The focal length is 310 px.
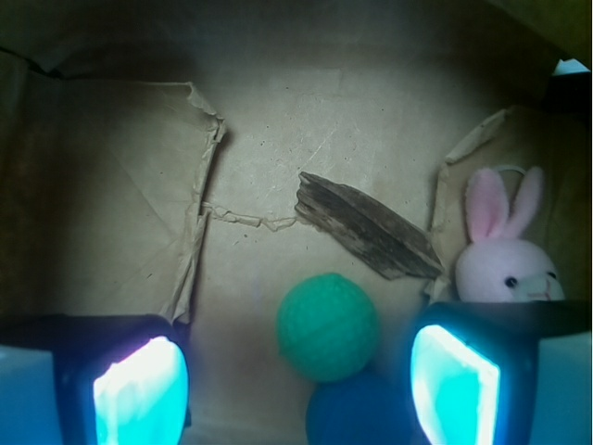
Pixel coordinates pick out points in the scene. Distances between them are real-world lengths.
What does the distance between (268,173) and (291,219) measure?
0.024 m

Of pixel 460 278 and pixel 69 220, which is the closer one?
pixel 460 278

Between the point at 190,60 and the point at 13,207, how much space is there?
0.372 ft

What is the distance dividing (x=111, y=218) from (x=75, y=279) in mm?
37

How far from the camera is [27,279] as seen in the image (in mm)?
147

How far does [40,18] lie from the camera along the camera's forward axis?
105 mm

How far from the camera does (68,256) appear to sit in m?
0.148

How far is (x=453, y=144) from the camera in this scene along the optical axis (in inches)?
5.24

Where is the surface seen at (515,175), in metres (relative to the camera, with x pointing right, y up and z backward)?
(0.099, 0.022, -0.123)

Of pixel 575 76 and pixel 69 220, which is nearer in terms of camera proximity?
pixel 575 76

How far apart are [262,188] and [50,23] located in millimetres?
111

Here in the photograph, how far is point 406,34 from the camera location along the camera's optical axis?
12.5 centimetres

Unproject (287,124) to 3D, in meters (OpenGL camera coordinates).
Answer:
(0.003, 0.048, -0.142)

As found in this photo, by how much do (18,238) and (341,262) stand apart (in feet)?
0.526

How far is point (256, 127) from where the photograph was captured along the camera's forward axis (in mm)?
143

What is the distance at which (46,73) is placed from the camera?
137 mm

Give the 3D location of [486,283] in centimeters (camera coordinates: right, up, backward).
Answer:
(7.5, -2.0, -10.7)

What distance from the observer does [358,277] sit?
0.138 meters

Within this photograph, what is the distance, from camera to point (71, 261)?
0.486 ft

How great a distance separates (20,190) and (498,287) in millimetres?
215

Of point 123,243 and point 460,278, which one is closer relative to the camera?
point 460,278
